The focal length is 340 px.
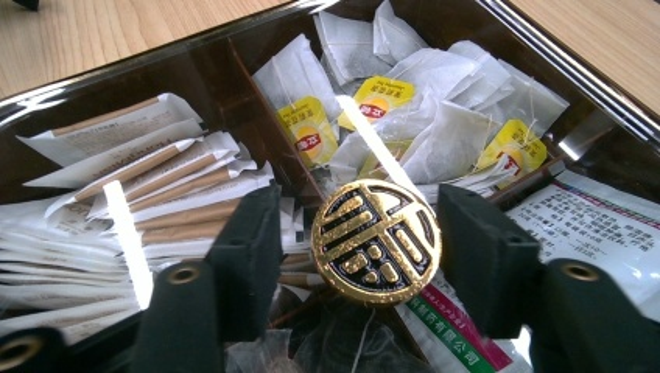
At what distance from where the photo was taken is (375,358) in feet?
0.32

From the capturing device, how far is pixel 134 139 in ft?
0.49

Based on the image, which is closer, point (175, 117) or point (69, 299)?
point (69, 299)

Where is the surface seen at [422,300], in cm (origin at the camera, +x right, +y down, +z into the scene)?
(3.6, 4.5, 13.1)

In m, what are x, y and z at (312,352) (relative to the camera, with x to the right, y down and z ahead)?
(-0.005, 0.050, 0.102)

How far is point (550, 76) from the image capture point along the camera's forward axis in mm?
156

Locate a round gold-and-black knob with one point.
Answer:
[377,241]

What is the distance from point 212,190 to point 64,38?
0.671ft

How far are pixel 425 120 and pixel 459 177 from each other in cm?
2.8

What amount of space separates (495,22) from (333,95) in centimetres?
9.0

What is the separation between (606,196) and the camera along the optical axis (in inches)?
5.52

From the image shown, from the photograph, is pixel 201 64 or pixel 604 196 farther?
pixel 201 64

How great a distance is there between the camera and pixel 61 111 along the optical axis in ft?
0.46

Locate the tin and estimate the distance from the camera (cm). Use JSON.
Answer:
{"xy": [115, 78], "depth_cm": 14.5}

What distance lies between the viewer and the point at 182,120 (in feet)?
0.51

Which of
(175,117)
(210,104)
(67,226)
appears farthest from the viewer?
(210,104)

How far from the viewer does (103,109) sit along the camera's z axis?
0.15 metres

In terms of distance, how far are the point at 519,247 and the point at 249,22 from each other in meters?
0.15

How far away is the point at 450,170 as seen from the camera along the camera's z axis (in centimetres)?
14.3
